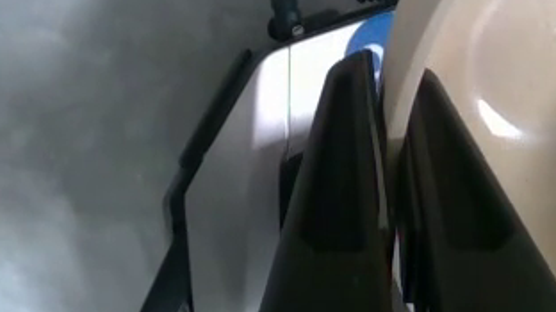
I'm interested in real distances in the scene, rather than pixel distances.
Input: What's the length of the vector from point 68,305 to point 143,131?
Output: About 236 millimeters.
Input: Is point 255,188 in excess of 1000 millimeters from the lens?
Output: no
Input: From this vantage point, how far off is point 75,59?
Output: I'd say 689 millimeters.
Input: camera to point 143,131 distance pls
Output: I'd estimate 733 millimeters.
